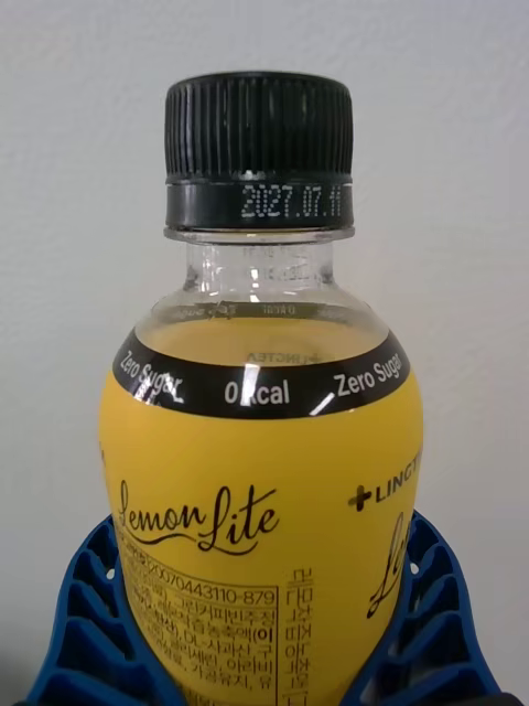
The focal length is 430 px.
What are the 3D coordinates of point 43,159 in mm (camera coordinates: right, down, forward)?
(-92, -82, 180)

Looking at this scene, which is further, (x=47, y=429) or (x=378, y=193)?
(x=47, y=429)

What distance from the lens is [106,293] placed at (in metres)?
0.19

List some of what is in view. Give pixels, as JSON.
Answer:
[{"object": "bottle", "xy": [259, 441]}]

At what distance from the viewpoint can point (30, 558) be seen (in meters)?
0.23

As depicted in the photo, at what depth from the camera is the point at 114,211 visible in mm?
183

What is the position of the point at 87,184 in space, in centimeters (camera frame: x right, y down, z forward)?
(-7.4, -7.1, 18.1)

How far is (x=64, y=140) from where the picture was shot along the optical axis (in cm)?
17.7

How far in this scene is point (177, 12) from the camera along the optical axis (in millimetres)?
163

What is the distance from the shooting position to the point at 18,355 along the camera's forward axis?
20.0cm

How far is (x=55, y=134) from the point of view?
0.581ft

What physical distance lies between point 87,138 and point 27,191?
0.04 metres

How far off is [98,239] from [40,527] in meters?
0.15

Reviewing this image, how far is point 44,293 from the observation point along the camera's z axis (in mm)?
193

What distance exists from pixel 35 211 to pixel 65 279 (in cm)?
3.1

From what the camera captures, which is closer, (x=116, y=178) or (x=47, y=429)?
(x=116, y=178)

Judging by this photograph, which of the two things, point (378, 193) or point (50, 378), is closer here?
point (378, 193)

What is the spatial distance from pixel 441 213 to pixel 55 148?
0.16m
